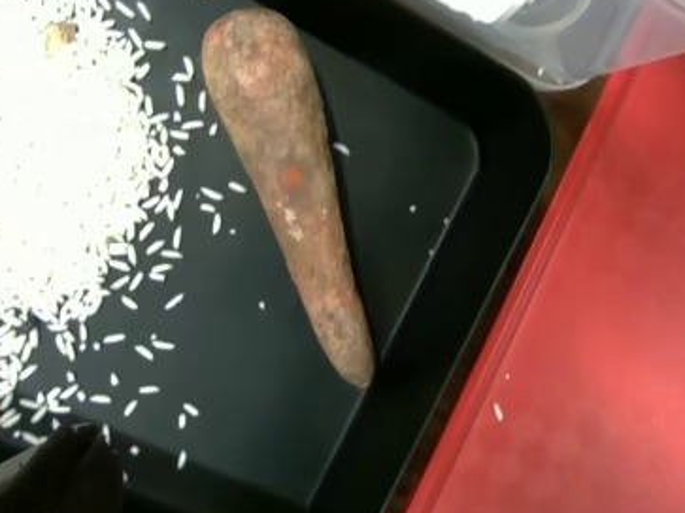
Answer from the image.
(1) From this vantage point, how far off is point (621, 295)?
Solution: 0.231 m
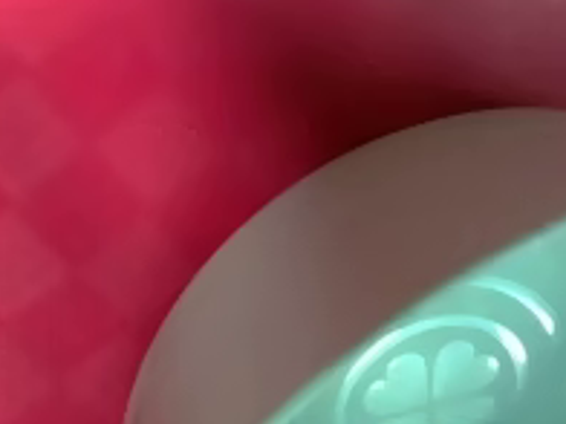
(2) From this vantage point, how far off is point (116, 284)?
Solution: 0.124 m
